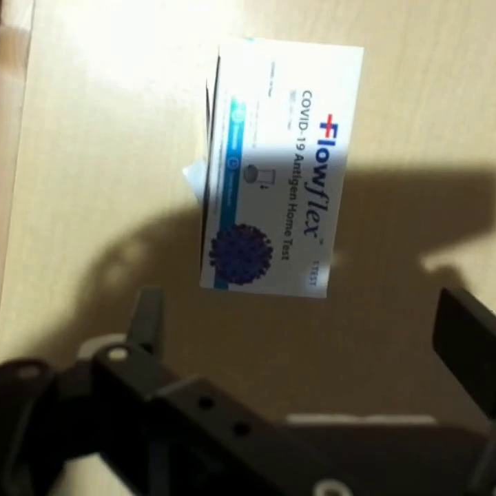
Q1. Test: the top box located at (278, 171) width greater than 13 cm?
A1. no

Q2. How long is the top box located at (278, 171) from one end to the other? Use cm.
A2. 16.3

